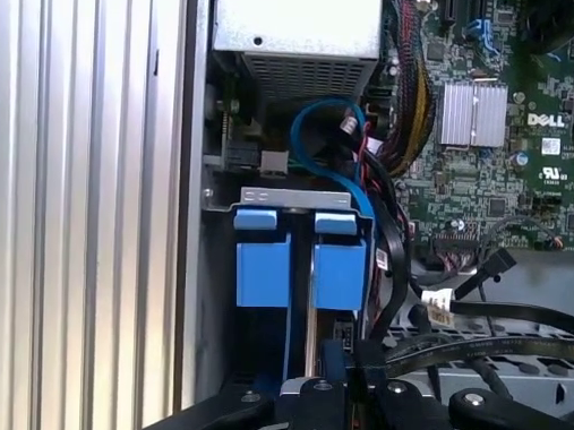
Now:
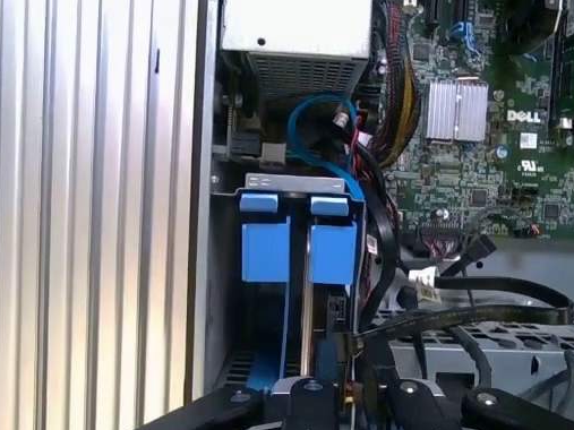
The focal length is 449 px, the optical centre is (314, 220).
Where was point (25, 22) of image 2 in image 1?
[19, 22]
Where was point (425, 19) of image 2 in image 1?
[439, 16]
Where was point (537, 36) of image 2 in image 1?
[562, 34]
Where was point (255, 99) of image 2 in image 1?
[254, 103]
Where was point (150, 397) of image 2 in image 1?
[147, 415]
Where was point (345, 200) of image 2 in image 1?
[353, 217]
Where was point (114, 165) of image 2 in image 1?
[111, 172]
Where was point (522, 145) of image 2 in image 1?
[544, 151]
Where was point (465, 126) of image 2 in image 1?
[483, 130]
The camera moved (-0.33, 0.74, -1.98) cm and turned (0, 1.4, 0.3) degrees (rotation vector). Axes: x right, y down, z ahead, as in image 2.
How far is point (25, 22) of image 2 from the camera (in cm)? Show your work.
In image 1: (19, 22)
Lens distortion: small
Without the rotation = (19, 22) rotated by (0, -1.4, -0.3) degrees = (2, 20)
Disparity in x = 2 − 25 = -23 px
Pixels from centre = 2 − 314 = -312 px
Depth = (focal length × move right − pixels from centre × move ahead) ÷ disparity = (449 × (-0.33) − (-312) × (-1.98)) ÷ (-23) = (-148.17 − 617.76) ÷ (-23) = -765.93 ÷ (-23) = 33.3 cm
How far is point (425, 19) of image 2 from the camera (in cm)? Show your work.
In image 1: (439, 16)
Lens distortion: small
Without the rotation = (439, 16) rotated by (0, -1.4, -0.3) degrees = (426, 17)
Disparity in y = 17 − 19 = -2 px, too small to triangulate
Estimated depth ≈ 32.5 cm
